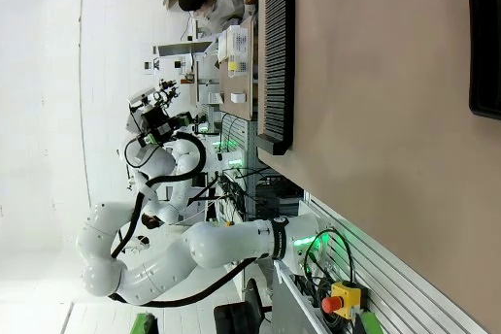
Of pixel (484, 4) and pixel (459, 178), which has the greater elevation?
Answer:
pixel (484, 4)
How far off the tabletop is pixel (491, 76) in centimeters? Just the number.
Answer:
1.8
